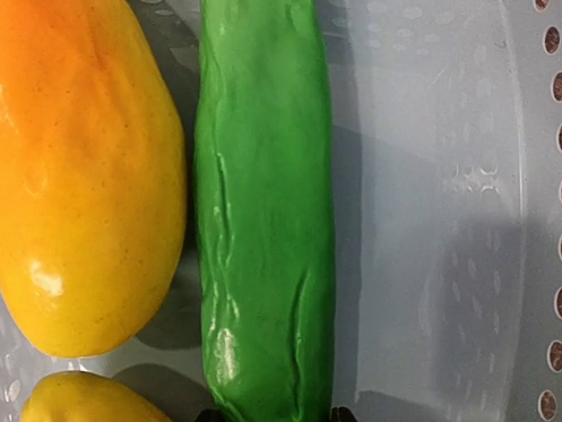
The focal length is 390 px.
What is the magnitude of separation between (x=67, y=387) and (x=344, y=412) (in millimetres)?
67

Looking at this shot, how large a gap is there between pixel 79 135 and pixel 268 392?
6.7 centimetres

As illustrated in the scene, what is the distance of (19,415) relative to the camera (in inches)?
4.22

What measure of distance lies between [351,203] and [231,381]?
5.7cm

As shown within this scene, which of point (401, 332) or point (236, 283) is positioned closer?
point (236, 283)

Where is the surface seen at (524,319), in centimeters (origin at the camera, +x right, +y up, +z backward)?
(7.5, -3.2, -10.0)

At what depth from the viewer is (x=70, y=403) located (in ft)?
0.24

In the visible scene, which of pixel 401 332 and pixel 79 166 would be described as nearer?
pixel 79 166

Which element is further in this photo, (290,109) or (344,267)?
(344,267)

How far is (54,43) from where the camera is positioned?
0.07 metres

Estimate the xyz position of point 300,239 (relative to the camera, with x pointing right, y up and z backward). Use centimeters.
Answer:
(0.4, -0.6, -8.1)

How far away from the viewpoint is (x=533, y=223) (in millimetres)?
98

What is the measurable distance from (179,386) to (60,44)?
0.314 ft

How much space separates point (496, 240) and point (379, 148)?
45 millimetres

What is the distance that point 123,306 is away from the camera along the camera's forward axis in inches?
2.95

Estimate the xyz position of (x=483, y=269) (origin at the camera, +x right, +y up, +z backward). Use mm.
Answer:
(61, -17, -104)

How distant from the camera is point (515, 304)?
0.10 m

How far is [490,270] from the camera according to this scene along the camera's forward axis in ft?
0.34

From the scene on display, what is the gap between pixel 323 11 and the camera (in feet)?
0.36

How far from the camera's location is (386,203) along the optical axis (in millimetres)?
106

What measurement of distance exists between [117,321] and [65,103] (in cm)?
4.7
